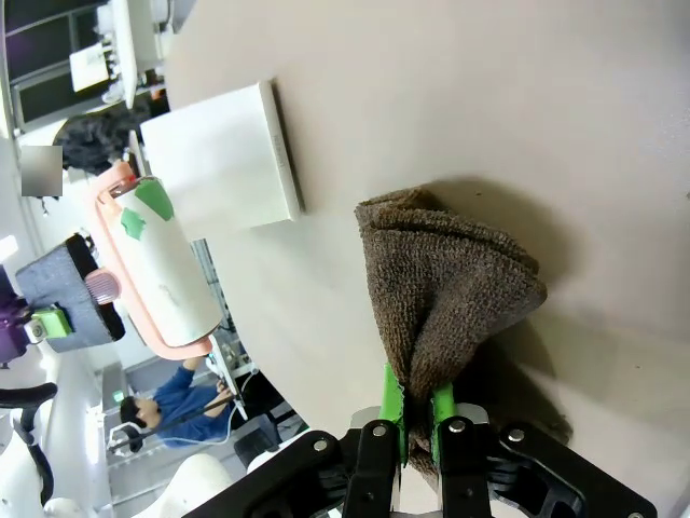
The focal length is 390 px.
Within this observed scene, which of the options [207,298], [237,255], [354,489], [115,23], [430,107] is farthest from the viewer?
[115,23]

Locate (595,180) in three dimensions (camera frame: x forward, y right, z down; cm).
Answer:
(10.3, 8.0, -2.8)

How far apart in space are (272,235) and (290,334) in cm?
12.6

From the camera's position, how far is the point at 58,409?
322.4 cm

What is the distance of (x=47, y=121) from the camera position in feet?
13.328

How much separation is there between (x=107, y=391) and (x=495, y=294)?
583.5 centimetres

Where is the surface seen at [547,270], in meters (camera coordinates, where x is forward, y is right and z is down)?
(0.131, 0.076, 0.000)

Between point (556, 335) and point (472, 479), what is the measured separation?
84 millimetres

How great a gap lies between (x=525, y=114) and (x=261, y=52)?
217 millimetres

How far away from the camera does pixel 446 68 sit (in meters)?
0.136

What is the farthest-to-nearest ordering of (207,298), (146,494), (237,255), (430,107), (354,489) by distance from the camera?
(146,494) → (237,255) → (207,298) → (430,107) → (354,489)

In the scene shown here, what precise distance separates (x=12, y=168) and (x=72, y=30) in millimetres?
2034

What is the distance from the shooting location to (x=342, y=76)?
0.634 feet

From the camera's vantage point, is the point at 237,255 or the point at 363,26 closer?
the point at 363,26

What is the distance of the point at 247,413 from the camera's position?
2.210 m

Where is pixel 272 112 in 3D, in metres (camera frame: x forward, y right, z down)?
(0.260, -0.047, -0.111)

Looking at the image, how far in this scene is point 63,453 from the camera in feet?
9.244

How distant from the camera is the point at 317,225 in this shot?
0.283m

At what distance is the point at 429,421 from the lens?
0.386 feet

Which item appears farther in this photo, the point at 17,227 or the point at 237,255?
the point at 17,227

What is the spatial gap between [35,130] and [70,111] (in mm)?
587

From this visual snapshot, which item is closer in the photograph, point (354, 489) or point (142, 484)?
point (354, 489)

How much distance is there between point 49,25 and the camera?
11.362 feet
